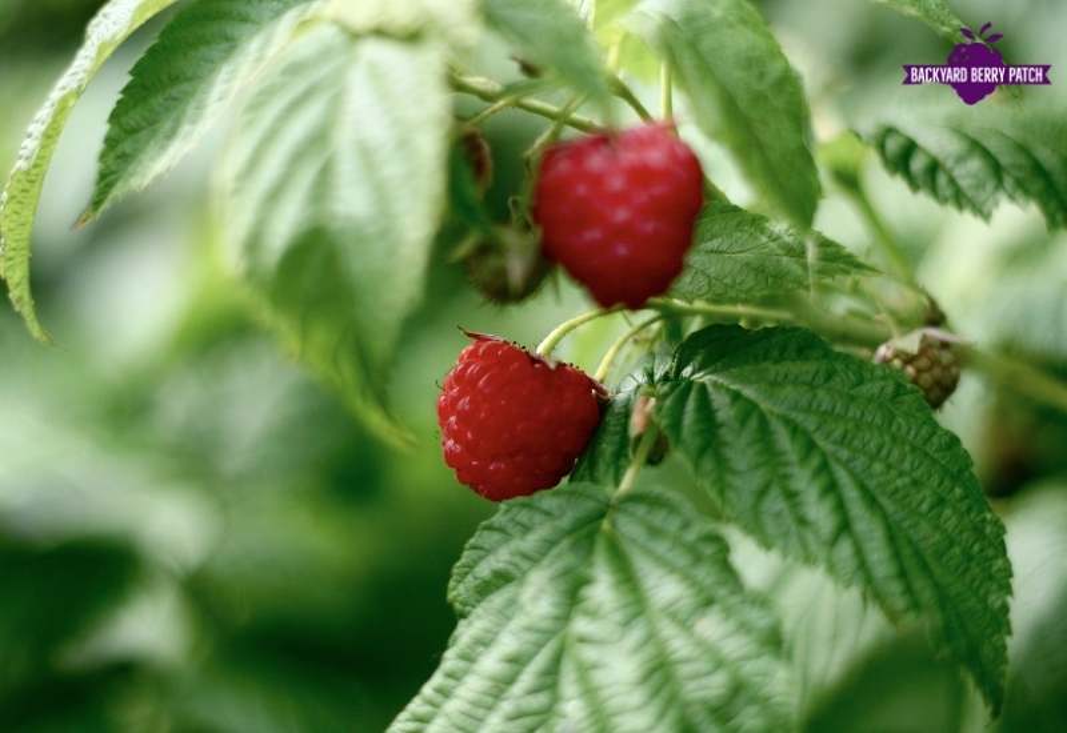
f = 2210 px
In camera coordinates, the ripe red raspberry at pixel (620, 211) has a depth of 0.271 meters.
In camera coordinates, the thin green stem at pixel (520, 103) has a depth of 0.298 meters.
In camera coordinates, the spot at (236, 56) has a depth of 0.278 meters.
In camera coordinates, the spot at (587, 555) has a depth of 0.303 meters.
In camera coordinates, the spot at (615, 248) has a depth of 0.271 meters.
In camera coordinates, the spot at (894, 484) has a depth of 0.303 meters.
